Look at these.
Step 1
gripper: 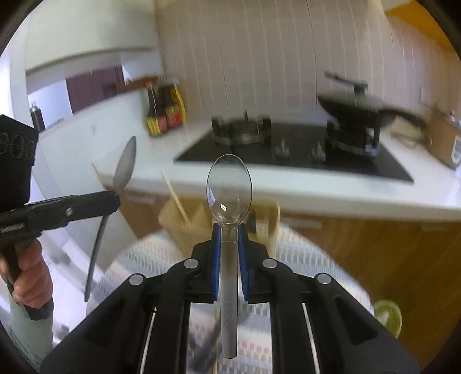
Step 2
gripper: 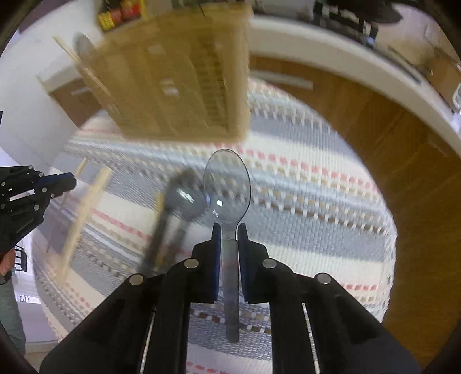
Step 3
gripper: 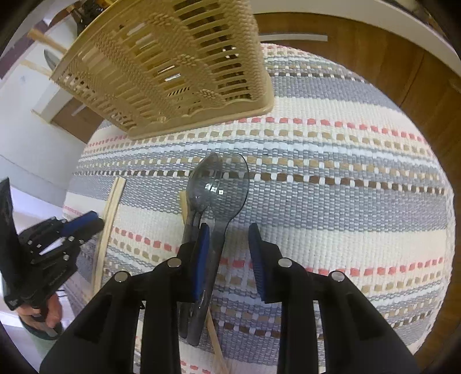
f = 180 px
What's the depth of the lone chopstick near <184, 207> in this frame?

~15.1 cm.

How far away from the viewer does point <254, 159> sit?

~14.8 cm.

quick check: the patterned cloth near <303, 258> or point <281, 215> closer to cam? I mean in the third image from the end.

The patterned cloth near <303, 258>.

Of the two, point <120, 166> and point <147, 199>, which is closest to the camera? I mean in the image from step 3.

Point <147, 199>.

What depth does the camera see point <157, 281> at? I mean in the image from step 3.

~6.3 cm.

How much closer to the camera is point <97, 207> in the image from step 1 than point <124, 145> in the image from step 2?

11.8 cm.

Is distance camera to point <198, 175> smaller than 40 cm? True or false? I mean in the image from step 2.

True.

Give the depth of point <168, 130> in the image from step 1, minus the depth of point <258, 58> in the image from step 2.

62.5 cm.

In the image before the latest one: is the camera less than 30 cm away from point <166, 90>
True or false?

True.

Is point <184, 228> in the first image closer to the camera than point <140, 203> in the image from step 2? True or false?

False.

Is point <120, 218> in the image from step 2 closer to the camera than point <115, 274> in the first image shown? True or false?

True.

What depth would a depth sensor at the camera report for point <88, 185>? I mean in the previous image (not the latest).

~20.3 cm.

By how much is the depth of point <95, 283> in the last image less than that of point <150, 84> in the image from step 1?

50.5 cm.

